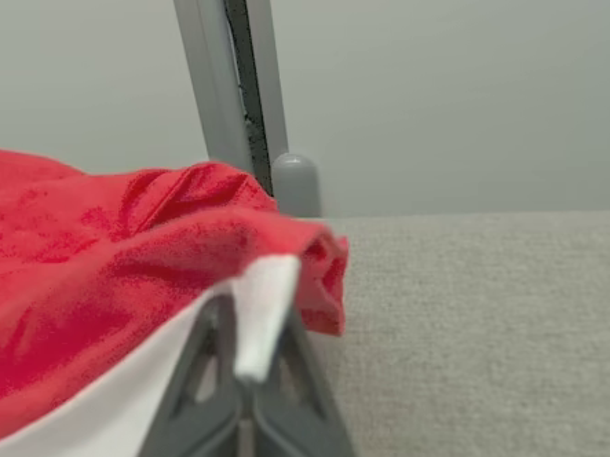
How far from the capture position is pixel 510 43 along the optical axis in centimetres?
50.4

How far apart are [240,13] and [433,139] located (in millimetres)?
180

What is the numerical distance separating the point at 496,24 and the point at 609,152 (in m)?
0.14

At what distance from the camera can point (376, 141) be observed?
1.832ft

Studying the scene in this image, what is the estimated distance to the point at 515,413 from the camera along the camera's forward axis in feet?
0.59

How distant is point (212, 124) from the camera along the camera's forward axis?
56.1cm

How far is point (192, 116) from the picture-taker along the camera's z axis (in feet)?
1.82

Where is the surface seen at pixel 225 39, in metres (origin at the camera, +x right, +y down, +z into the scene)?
(-0.063, -0.147, 0.532)

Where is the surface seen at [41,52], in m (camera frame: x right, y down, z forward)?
(-0.211, -0.141, 0.537)

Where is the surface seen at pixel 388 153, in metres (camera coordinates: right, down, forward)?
(0.068, -0.061, 0.563)

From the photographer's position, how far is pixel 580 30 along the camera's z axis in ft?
1.62

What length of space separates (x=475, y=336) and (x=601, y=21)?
1.186 feet

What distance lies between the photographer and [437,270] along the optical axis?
0.24 m

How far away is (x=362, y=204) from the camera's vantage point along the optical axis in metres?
0.59

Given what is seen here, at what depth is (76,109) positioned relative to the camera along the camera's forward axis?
562 millimetres
